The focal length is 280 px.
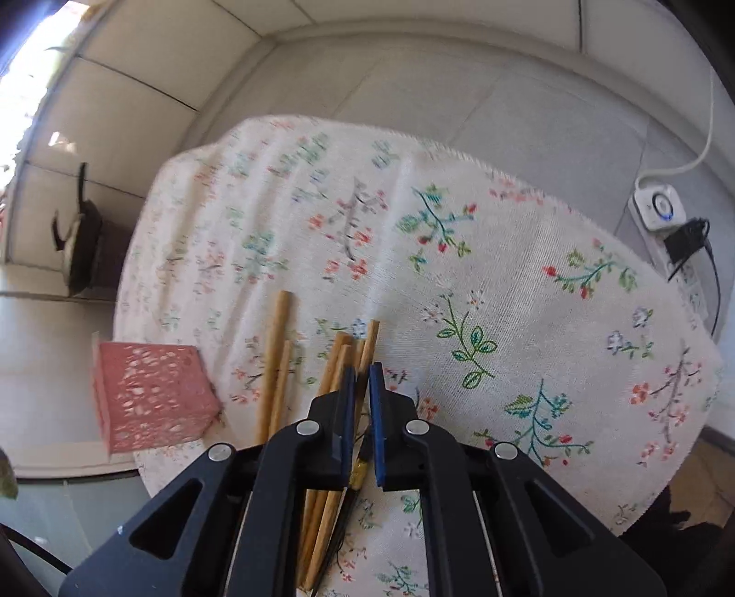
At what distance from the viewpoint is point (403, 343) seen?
0.138 m

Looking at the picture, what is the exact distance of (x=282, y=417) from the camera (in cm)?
16.7

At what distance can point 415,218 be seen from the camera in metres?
0.139

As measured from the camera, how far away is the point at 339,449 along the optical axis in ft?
0.242

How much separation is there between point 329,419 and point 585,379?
0.109m

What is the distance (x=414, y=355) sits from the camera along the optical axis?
13.5cm

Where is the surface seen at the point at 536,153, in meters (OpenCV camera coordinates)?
(0.276, -0.239, 0.340)

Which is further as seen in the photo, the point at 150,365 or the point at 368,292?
the point at 150,365

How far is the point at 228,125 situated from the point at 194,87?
0.861 ft

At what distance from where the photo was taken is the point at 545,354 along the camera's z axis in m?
0.105

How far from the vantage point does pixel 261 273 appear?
19.2 cm

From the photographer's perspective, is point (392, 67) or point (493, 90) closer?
point (493, 90)

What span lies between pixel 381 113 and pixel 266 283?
0.492 metres

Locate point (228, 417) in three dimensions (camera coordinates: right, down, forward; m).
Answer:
(-0.109, 0.093, 0.198)

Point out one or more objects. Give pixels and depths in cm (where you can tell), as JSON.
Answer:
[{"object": "pink basket", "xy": [152, 395], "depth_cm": 15.8}, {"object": "power strip", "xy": [690, 286]}, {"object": "chopstick", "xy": [371, 340], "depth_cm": 13.5}]

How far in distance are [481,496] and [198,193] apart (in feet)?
1.136

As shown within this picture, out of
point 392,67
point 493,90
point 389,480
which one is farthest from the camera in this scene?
point 392,67

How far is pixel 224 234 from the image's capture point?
0.224 metres
